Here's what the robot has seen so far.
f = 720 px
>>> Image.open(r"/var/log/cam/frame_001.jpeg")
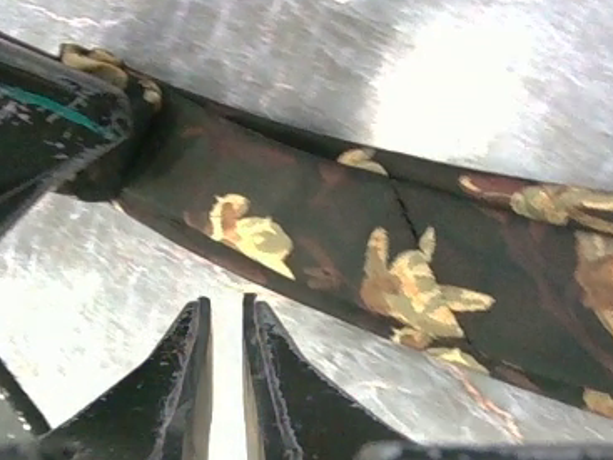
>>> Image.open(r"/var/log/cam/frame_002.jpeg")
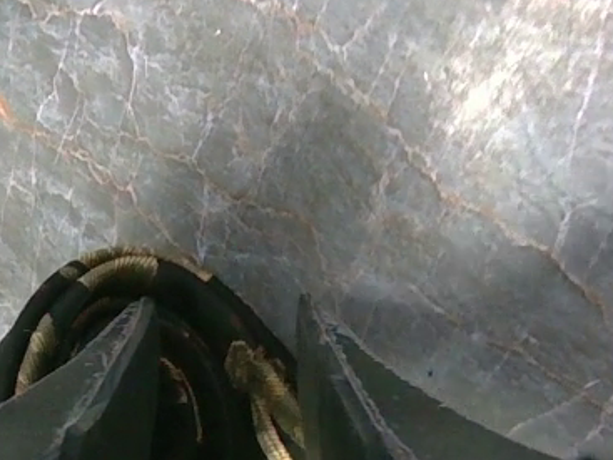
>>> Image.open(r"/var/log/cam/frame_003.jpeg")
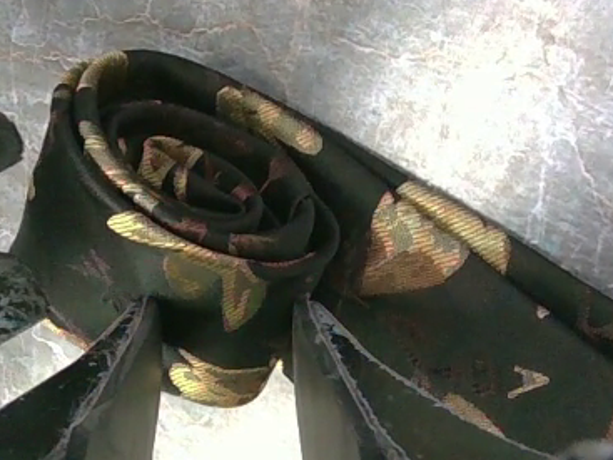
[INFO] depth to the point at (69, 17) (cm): 20.0
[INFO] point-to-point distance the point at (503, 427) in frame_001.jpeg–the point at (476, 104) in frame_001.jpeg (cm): 7.7
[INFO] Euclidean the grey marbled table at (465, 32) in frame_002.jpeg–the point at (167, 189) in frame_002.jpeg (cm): 7.8
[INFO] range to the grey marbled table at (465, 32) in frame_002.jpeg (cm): 12.6
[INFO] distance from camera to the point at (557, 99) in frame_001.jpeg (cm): 16.8
